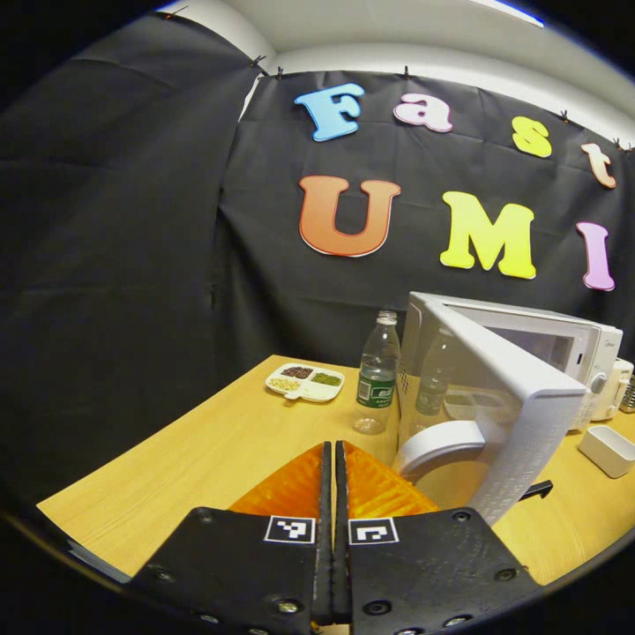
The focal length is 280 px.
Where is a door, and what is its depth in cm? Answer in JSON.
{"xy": [519, 409], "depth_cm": 8.9}
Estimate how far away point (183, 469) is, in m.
0.25
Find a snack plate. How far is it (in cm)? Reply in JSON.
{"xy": [303, 381], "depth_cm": 55.9}
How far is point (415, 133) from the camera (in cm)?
73.1
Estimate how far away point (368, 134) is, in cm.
74.2
